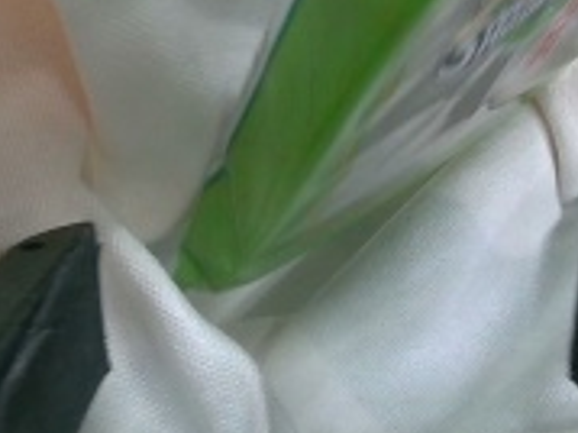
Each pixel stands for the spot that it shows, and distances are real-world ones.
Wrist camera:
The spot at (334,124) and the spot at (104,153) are 50 mm apart.
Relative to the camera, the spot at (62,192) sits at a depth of 112 mm.
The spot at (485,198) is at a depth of 175 mm.
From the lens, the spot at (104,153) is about 120 mm away.
